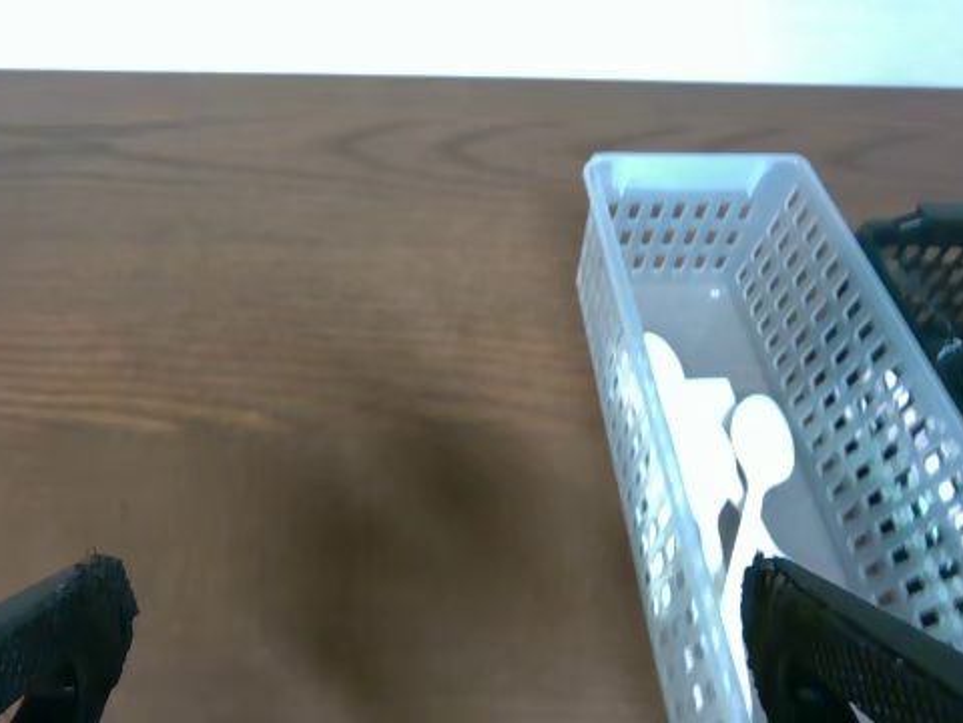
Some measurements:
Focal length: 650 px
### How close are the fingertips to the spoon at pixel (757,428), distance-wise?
around 32.0 cm

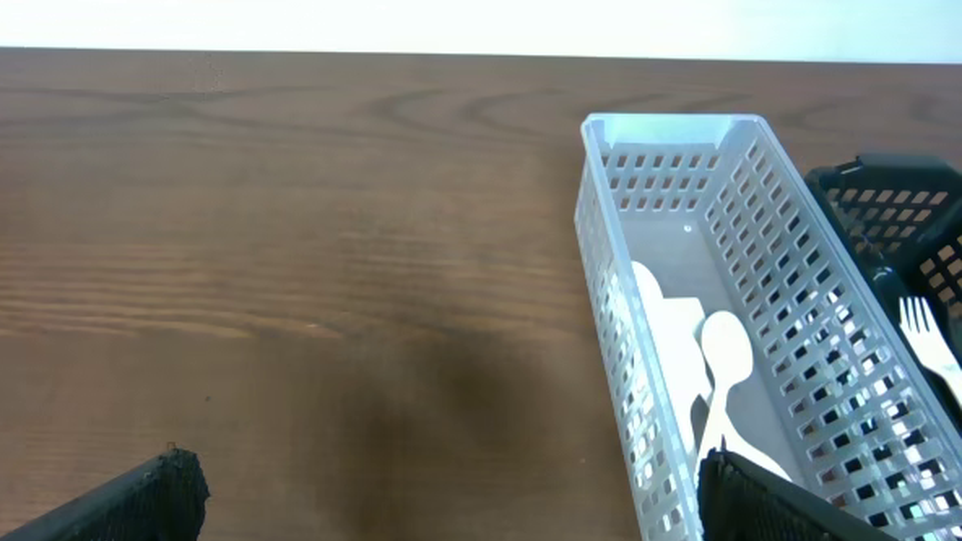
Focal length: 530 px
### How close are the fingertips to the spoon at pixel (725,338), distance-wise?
around 32.2 cm

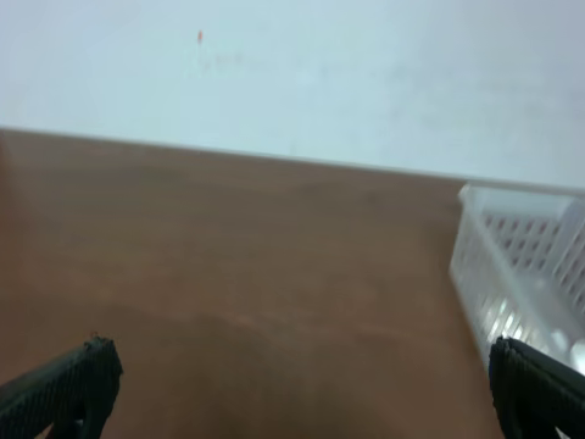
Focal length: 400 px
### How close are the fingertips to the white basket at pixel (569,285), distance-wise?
around 38.5 cm

